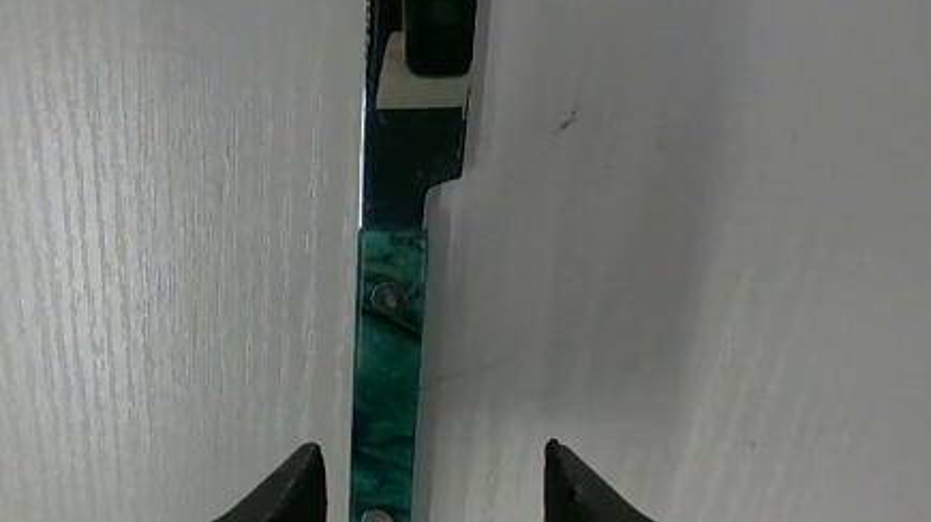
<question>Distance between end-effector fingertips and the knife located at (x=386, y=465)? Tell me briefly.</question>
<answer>Straight-line range from the fingertips to the knife located at (x=386, y=465): 16 millimetres.</answer>
